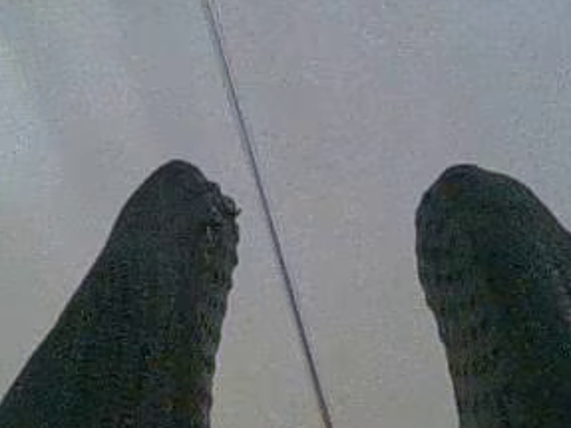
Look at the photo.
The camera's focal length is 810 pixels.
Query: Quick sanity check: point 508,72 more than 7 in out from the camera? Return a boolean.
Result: True
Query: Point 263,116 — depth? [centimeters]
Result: 25.3 cm
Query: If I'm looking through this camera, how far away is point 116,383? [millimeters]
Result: 65 mm
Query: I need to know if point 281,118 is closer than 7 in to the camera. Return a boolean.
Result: False
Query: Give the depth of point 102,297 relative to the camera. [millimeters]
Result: 73 mm
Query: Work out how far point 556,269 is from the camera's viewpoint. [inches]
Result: 3.0 in
